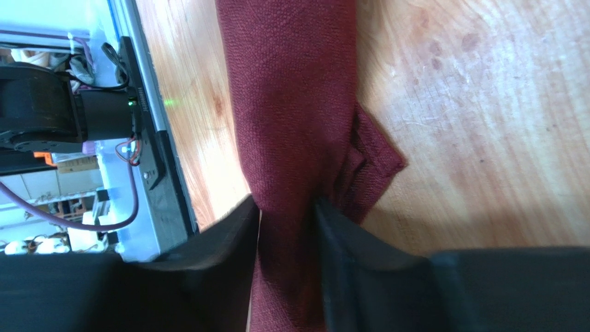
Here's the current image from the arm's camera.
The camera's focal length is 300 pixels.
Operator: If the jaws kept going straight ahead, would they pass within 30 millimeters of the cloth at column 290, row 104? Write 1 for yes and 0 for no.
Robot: 0
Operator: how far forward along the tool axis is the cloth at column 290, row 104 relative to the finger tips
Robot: The approach depth from the fingertips to the cloth at column 290, row 104 is about 10 millimeters.
